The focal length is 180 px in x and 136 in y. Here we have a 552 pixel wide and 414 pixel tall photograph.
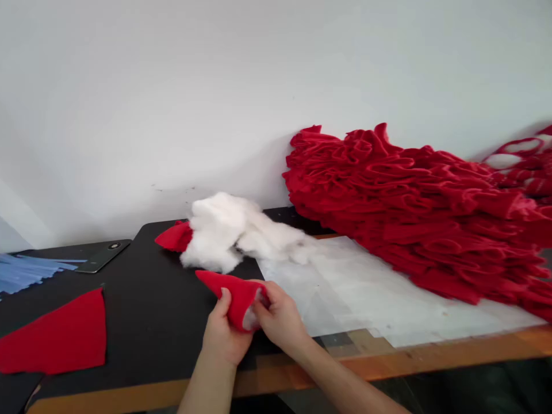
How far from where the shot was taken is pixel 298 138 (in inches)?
24.34

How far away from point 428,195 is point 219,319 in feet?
1.47

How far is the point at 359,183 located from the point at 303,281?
0.991 ft

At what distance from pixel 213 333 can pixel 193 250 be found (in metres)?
0.23

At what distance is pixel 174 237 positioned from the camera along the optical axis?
472 millimetres

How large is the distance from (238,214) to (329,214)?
0.913 ft

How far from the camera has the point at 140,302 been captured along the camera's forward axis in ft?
1.36

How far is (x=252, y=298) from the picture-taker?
267mm

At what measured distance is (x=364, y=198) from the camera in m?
0.46

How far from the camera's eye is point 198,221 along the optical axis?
41.1cm

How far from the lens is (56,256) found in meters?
0.41

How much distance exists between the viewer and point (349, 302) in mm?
390

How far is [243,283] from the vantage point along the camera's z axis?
28.4cm

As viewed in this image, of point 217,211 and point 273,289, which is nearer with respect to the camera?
point 273,289

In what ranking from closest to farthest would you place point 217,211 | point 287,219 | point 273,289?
point 273,289 → point 217,211 → point 287,219

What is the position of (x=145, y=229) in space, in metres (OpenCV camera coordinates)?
(-0.478, 0.113, 0.573)

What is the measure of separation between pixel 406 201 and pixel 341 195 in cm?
11.0

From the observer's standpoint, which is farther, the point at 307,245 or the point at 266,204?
the point at 266,204

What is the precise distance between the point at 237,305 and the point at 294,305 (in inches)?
3.28

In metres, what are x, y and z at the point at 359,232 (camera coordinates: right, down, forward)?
(0.194, 0.084, 0.527)

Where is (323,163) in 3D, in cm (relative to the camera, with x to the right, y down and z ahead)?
(11.1, -14.5, 51.4)

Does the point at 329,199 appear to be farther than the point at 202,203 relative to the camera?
Yes

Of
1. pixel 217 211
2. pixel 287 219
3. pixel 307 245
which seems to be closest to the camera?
pixel 217 211
